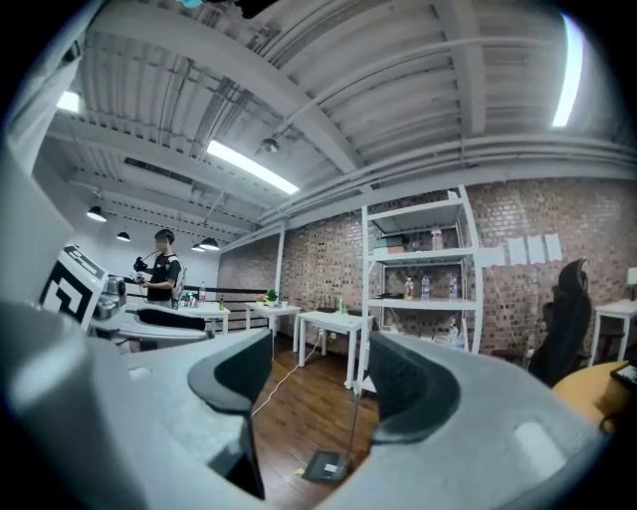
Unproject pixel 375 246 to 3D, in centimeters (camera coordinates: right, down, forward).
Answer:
(51.2, -7.6, 135.5)

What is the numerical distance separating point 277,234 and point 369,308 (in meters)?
2.434

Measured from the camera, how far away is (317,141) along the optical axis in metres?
1.326

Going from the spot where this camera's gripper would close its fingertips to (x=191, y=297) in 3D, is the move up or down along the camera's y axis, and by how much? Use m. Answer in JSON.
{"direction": "down", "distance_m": 0.434}

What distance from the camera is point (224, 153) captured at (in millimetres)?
1166

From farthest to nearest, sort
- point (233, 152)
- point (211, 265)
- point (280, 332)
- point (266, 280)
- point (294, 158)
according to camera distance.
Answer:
point (211, 265), point (266, 280), point (280, 332), point (294, 158), point (233, 152)

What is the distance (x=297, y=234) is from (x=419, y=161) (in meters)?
2.270

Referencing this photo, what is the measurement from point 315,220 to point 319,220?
0.351ft

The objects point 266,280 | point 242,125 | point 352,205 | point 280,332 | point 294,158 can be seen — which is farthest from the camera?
point 266,280

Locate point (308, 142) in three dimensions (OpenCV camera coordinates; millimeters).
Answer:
(-155, -1393, 1631)

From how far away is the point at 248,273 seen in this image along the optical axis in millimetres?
3823

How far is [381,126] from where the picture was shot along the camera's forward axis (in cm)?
132.0

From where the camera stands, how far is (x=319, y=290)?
2354mm

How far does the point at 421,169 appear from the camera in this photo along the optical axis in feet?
4.724

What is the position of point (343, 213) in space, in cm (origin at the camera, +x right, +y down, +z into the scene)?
(36.5, -64.2, 230.0)

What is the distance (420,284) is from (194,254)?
6.462 meters

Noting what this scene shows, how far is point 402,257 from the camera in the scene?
116.6 centimetres

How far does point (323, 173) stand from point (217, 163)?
65.55 inches

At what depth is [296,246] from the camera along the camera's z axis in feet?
9.331

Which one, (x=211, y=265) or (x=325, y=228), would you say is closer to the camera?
(x=325, y=228)

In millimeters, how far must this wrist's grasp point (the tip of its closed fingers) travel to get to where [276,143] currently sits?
1546

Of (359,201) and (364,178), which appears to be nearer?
(364,178)

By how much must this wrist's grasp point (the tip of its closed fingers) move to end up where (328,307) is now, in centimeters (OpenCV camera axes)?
(13.4, 73.9, 209.6)

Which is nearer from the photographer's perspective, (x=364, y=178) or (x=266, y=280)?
(x=364, y=178)

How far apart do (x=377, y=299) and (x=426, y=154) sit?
1.795 metres

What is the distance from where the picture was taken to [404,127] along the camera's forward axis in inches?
49.86

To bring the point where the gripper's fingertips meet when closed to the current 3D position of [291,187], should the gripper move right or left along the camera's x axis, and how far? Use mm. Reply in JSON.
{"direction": "left", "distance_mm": 357}
